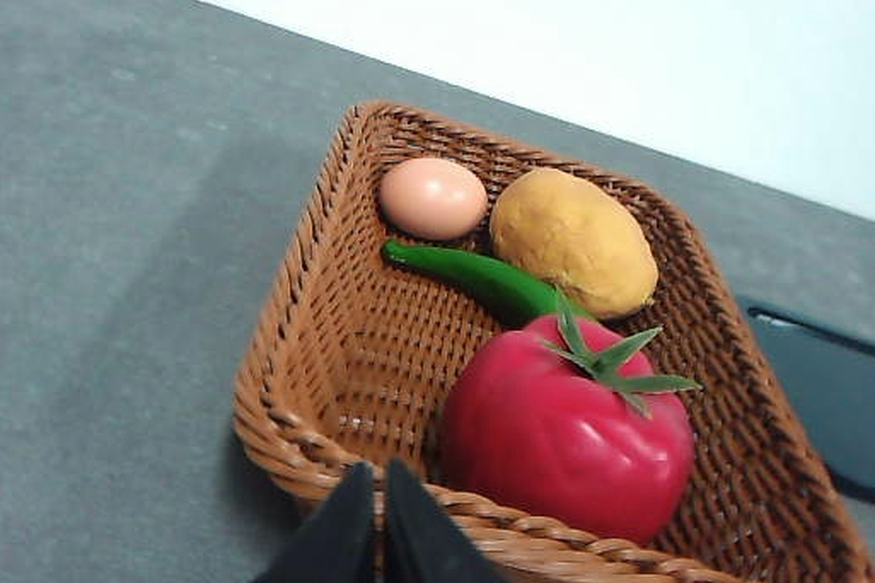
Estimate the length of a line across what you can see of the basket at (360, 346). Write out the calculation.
Physical size ≈ 19.6 cm
Opposite edges: (280, 268), (845, 509)
Apparent size = √((845 - 280)² + (509 - 268)²) = 614 px
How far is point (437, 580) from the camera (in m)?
0.085
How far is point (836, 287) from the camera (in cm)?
58.8
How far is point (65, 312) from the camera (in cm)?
30.2
